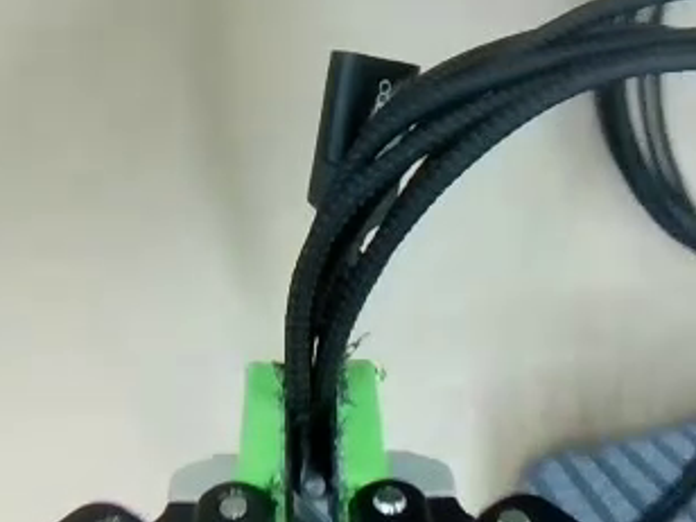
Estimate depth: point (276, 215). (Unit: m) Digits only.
0.313

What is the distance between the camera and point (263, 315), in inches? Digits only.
12.8

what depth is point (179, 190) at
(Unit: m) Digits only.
0.304

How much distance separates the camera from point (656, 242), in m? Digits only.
0.348

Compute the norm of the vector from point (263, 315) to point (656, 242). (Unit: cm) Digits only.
17.5

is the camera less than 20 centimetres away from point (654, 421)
no

